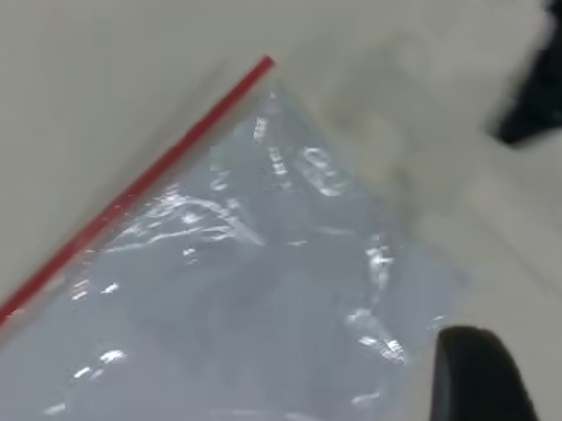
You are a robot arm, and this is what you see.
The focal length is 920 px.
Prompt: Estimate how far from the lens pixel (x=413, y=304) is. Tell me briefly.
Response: Approximately 691 mm.

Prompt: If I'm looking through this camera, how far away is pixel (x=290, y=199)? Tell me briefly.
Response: Somewhere near 695 mm.

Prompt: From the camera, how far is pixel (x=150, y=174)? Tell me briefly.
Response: It's about 668 mm away.

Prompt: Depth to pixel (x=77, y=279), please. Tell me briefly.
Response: Depth: 620 mm.

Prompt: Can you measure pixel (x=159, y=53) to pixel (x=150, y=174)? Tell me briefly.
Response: I get 105 mm.

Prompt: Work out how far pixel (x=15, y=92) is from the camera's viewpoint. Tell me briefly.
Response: 661 mm or so.

